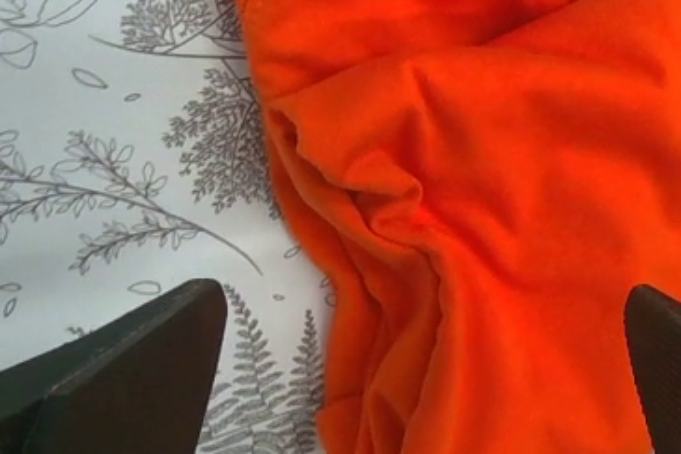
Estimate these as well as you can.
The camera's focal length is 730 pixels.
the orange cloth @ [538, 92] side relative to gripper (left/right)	right
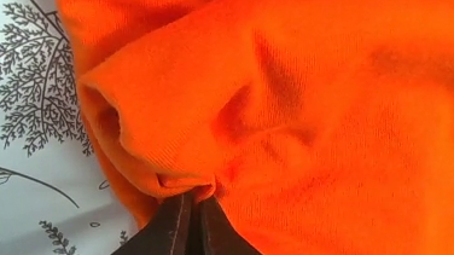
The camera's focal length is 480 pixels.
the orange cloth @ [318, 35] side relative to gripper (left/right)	right
